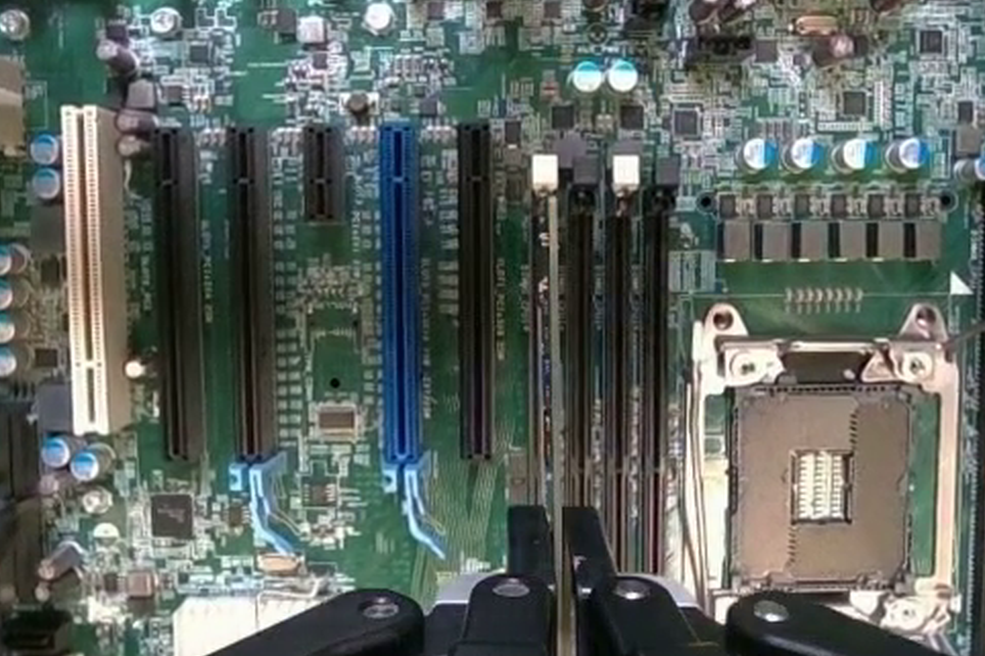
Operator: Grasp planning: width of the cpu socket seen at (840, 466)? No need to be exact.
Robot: I'd say 5 cm.
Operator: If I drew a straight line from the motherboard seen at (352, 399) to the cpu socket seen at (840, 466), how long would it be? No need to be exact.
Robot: 14 cm or so.
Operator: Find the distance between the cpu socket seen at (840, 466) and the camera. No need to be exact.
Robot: 22 cm from the camera.
